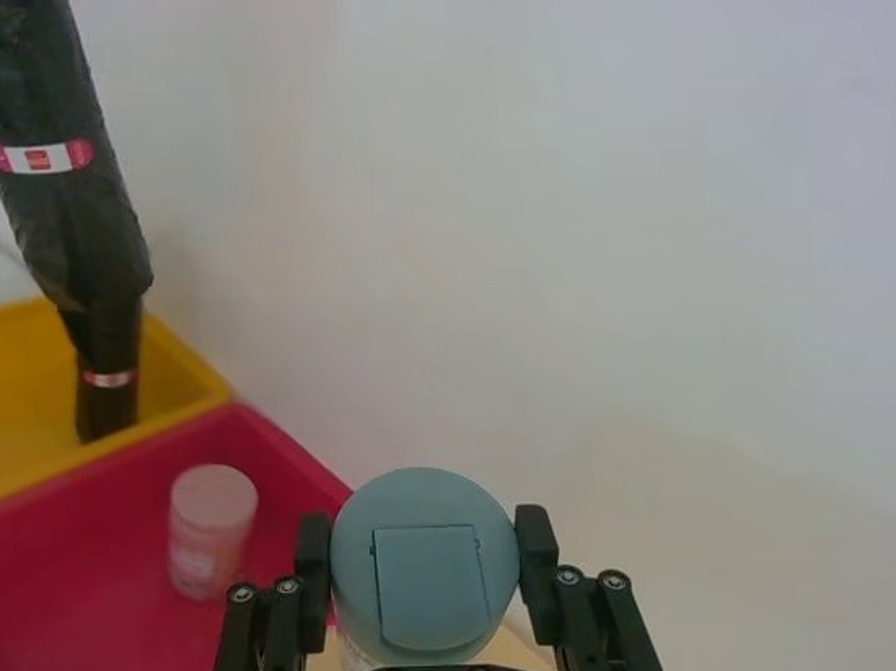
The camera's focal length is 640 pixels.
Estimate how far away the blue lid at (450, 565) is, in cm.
16.1
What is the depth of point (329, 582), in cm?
15.8
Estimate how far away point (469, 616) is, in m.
0.154
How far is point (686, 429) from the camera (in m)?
0.276
